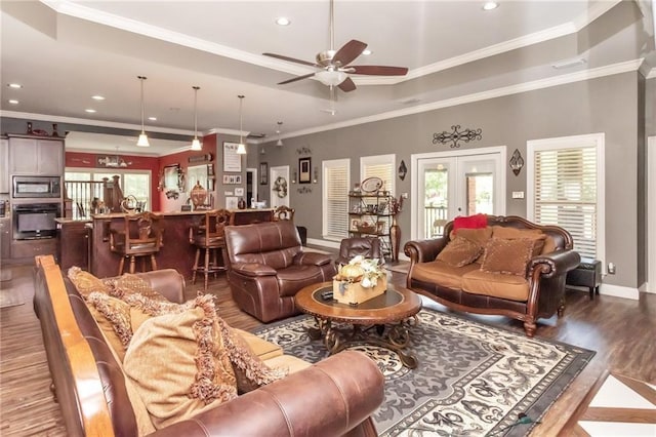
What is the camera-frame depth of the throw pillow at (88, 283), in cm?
167.8
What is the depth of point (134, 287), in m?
2.244
